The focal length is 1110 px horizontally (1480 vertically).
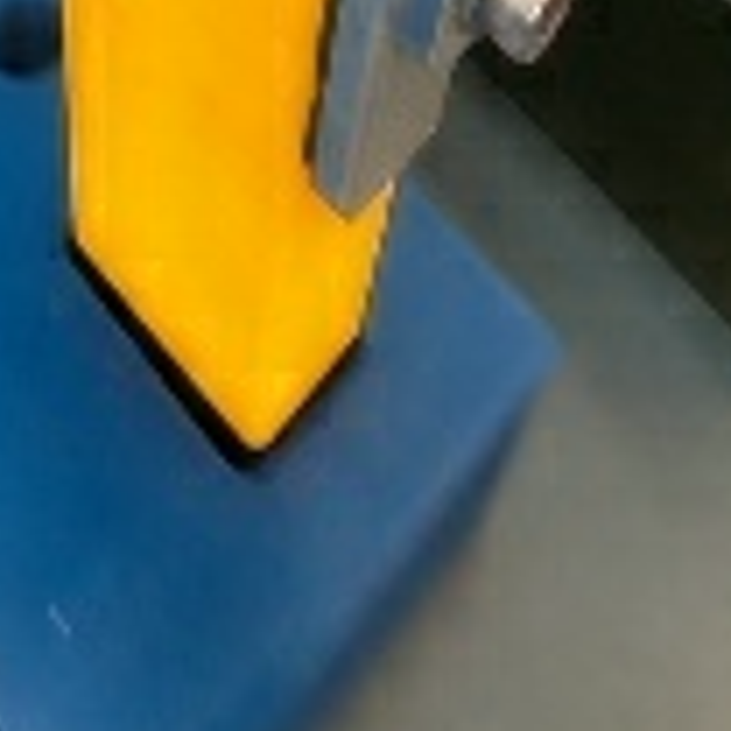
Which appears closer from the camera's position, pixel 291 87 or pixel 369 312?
pixel 291 87

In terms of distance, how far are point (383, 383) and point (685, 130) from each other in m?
0.104

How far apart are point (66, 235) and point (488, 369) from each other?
7.8 centimetres

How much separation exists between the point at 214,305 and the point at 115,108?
0.088 ft

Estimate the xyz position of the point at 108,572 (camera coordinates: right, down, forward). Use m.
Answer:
(-0.041, 0.025, 0.174)

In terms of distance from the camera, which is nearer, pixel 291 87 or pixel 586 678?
pixel 291 87

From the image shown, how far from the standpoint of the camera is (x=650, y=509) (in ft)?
0.842

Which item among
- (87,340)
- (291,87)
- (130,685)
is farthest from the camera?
(87,340)

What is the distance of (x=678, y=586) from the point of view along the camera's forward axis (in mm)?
250

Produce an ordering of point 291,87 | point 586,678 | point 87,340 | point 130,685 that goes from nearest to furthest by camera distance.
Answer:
point 291,87 < point 130,685 < point 87,340 < point 586,678

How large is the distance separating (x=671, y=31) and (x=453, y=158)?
0.058 meters

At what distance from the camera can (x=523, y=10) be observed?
0.108 meters

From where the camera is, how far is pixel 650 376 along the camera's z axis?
0.271 meters

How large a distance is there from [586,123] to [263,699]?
15.6cm

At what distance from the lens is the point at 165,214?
16.1 cm

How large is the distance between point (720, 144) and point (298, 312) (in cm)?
13.2

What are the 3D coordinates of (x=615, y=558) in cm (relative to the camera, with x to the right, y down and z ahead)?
(5.1, 3.0, 25.0)

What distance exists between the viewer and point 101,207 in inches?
6.78

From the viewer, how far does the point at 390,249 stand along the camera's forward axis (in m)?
0.209

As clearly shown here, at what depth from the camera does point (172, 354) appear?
0.184 meters

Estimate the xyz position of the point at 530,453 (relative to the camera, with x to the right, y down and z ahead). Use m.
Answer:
(0.035, 0.014, 0.257)

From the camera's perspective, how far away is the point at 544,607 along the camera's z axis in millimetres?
242

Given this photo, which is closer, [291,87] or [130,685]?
[291,87]
